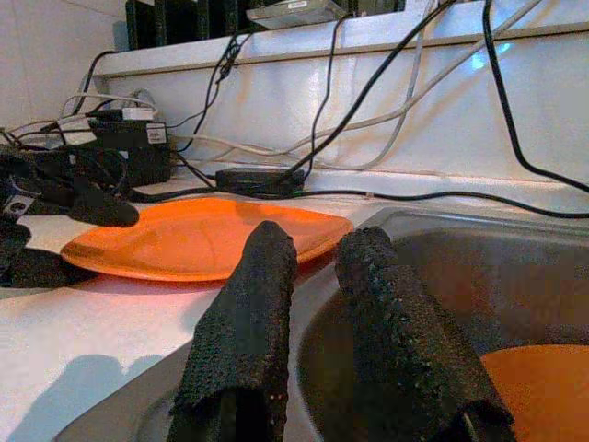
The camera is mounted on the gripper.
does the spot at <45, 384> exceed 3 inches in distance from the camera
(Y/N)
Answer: Y
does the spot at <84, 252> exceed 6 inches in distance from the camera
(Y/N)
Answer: Y
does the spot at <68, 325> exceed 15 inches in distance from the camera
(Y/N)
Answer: N
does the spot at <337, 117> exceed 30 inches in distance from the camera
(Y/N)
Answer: N
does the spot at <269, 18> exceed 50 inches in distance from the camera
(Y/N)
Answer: N
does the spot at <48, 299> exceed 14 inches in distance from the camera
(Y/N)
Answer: N
